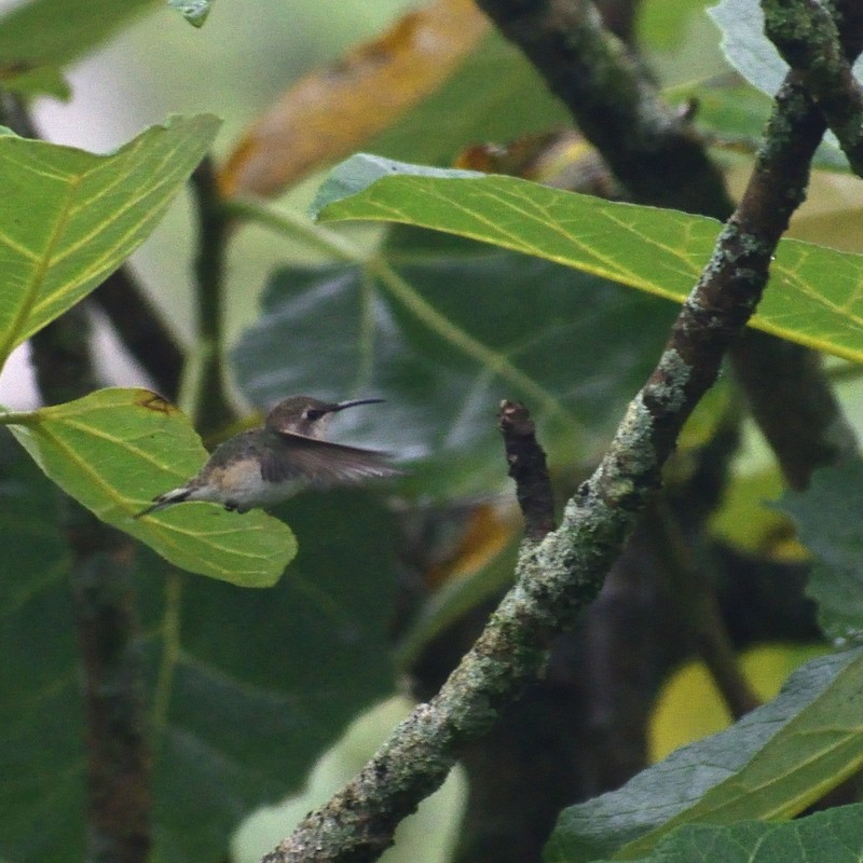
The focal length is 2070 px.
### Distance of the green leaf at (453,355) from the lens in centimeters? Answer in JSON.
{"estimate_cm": 75.4}

